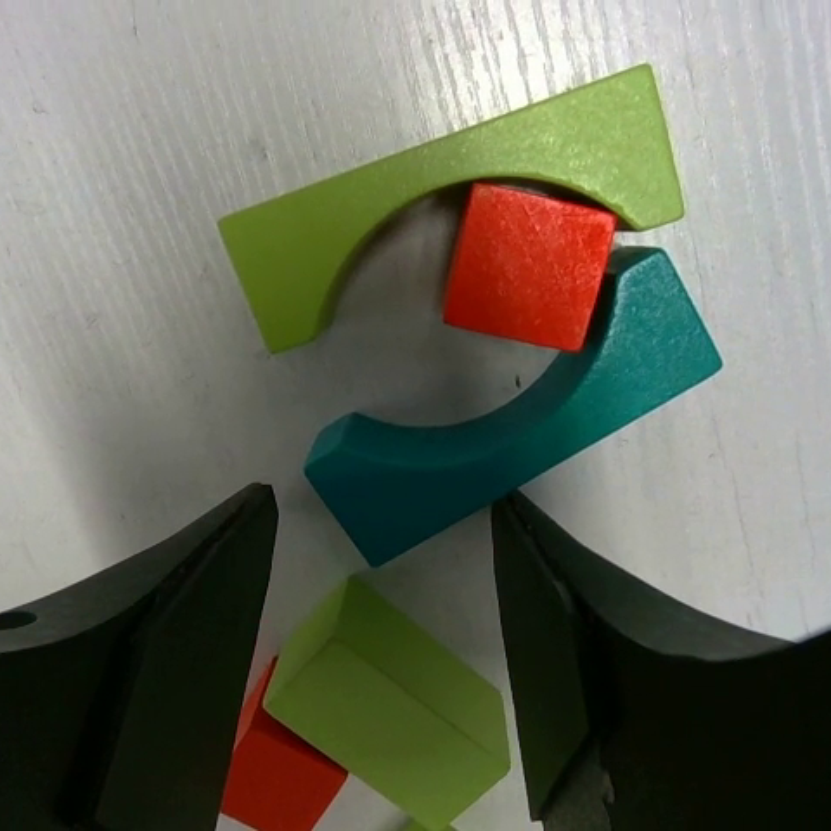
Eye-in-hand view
Reading the image from its right edge, does the red block @ (281, 779) come later than the lime-green arch @ (584, 149)? Answer: Yes.
If the red cube @ (528, 264) got shoved away from the red block @ (281, 779), would it move to the right from the camera's view? Answer: Yes.
If the lime-green block @ (383, 702) is towed to the right on screen, is it being pulled toward the lime-green arch @ (584, 149)? Answer: Yes.
Suppose someone exchanges the positions of the teal arch @ (515, 450) and the lime-green block @ (383, 702); where would the teal arch @ (515, 450) sit relative to the lime-green block @ (383, 702) in the photo, left or right? Answer: Left.
Suppose a haze effect is added that grows stronger toward the top of the picture; which of the lime-green arch @ (584, 149) or the red block @ (281, 779) looks hazier? Answer: The lime-green arch.
